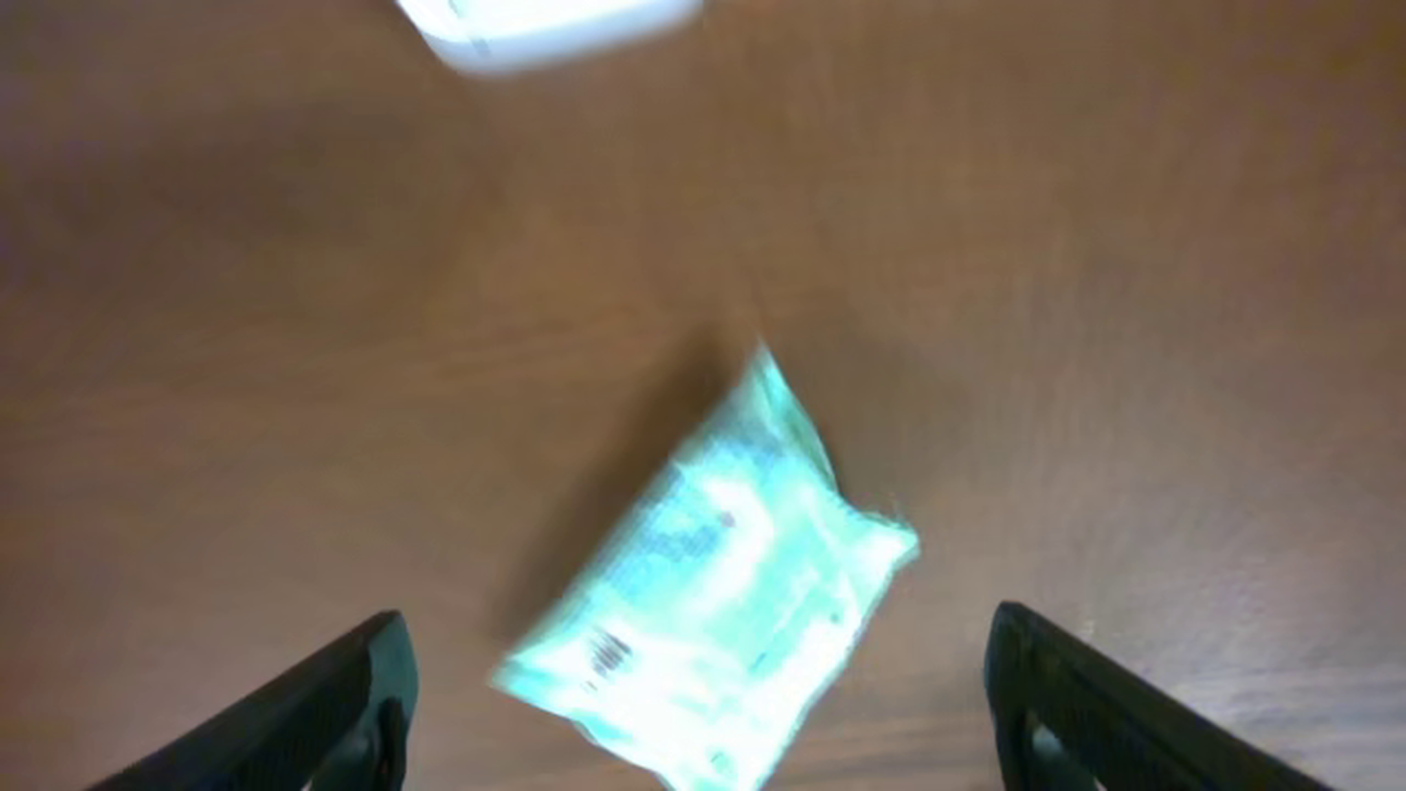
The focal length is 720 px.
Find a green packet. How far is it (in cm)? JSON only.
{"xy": [686, 651], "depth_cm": 20.9}
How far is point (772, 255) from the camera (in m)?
0.242
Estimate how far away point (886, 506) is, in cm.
24.1
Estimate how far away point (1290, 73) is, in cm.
24.1
